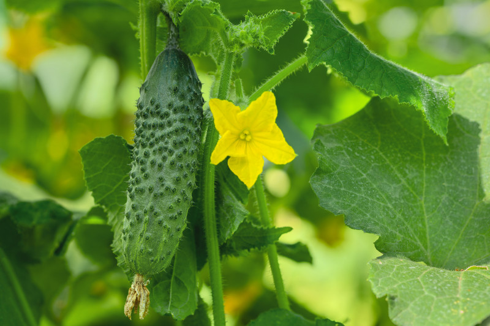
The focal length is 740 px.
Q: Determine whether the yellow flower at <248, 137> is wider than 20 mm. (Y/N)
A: Y
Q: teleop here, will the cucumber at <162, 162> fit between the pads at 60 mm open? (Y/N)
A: Y
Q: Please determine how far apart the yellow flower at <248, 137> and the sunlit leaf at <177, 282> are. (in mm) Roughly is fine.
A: 86
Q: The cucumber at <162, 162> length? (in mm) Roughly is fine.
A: 109
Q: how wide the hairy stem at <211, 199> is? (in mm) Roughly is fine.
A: 6
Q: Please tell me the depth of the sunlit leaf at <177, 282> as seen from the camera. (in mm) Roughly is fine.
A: 375
